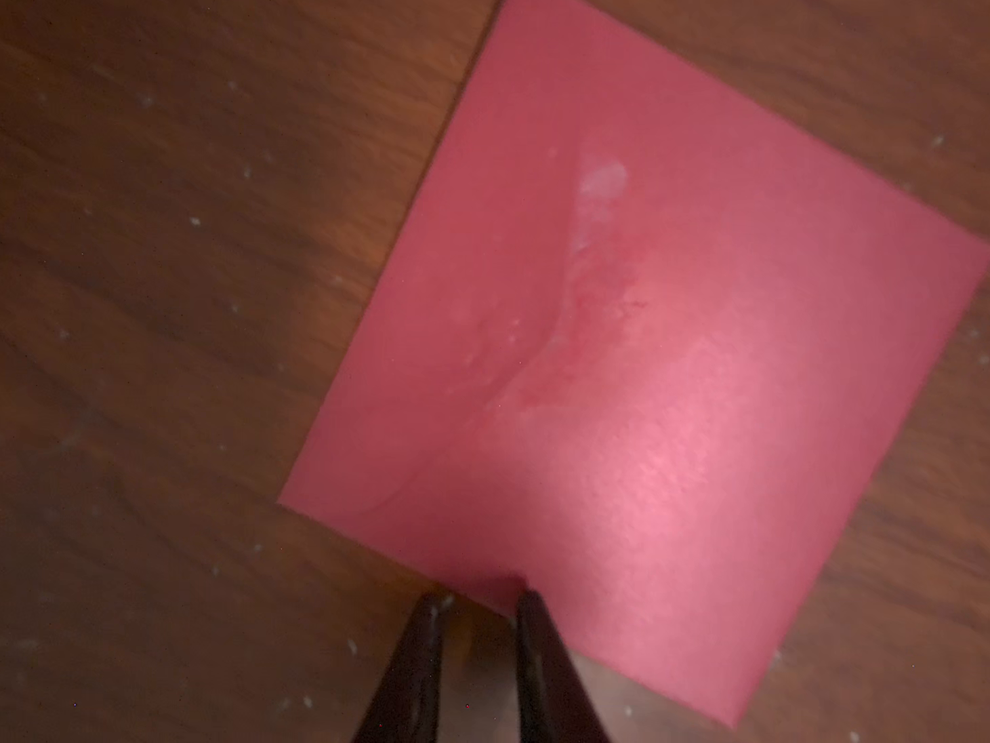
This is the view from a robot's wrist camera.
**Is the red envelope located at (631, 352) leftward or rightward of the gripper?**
right

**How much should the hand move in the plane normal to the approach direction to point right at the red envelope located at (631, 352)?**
right by 3.1 cm, then up by 4.4 cm

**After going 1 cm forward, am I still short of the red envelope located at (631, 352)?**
yes

